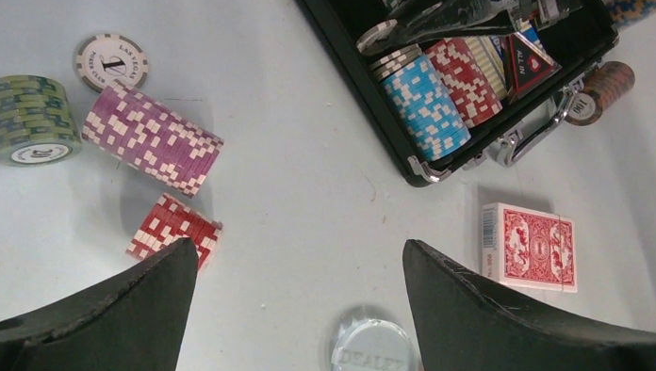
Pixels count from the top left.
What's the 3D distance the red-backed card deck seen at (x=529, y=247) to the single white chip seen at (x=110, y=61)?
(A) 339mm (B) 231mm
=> A
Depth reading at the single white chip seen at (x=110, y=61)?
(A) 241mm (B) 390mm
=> A
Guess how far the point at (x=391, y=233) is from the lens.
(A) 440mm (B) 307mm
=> B
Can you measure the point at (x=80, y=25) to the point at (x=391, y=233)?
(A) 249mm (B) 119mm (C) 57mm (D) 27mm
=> A
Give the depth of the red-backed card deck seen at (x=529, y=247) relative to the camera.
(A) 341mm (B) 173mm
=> A
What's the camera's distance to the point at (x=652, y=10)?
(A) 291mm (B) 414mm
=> B
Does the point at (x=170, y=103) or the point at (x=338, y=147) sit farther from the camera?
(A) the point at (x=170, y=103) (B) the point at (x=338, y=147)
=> B
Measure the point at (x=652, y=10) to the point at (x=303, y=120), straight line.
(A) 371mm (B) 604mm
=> A
